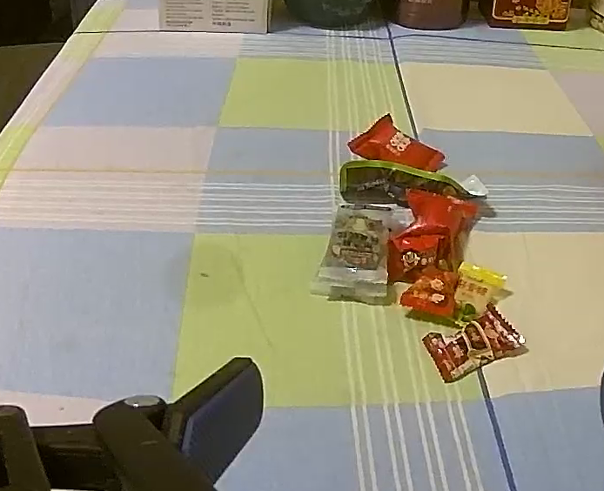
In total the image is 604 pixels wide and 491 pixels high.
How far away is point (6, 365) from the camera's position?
366 mm

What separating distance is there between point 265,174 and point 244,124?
0.271ft

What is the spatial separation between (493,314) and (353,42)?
1.468ft

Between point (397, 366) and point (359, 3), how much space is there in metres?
0.514

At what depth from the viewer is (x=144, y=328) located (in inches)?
15.44

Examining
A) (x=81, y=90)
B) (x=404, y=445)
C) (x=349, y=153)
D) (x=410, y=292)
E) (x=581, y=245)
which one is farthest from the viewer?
(x=81, y=90)

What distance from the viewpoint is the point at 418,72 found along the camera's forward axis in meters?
0.669

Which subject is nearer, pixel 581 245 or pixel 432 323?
pixel 432 323

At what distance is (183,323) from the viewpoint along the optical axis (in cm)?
39.6

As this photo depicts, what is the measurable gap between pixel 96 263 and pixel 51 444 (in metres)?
0.359

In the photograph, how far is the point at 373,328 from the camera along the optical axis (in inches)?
15.58

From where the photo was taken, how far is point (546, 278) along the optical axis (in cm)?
42.4

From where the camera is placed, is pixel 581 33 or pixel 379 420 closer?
pixel 379 420

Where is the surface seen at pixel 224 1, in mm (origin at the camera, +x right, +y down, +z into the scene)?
(-97, -276, 710)

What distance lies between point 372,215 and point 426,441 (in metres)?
0.173

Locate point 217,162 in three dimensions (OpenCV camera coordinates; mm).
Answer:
(-71, -67, 533)

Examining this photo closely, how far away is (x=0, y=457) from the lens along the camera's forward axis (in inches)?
3.53

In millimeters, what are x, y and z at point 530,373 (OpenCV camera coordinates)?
(132, 77, 361)

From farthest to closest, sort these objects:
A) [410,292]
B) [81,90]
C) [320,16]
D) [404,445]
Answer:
[320,16] → [81,90] → [410,292] → [404,445]

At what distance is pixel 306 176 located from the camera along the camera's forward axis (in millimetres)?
518

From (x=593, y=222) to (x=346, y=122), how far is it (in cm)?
23.9

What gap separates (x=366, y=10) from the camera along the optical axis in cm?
74.6

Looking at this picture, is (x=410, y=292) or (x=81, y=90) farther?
(x=81, y=90)
